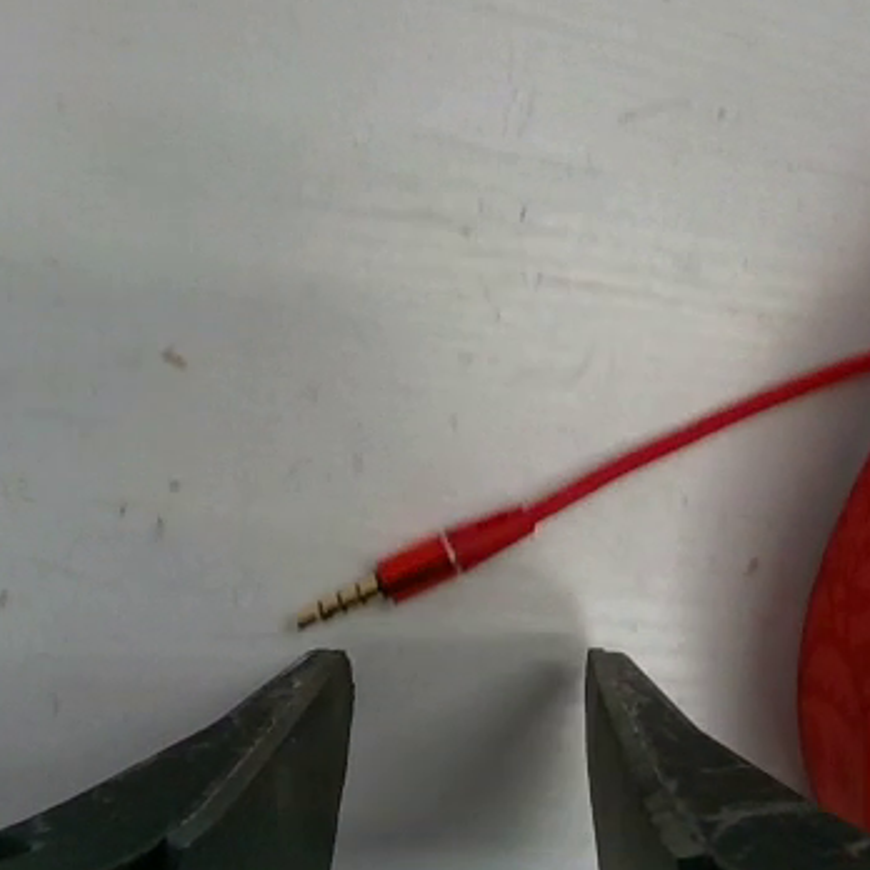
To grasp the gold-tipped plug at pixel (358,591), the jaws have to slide left.
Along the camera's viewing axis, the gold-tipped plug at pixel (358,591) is 15.0 centimetres out.
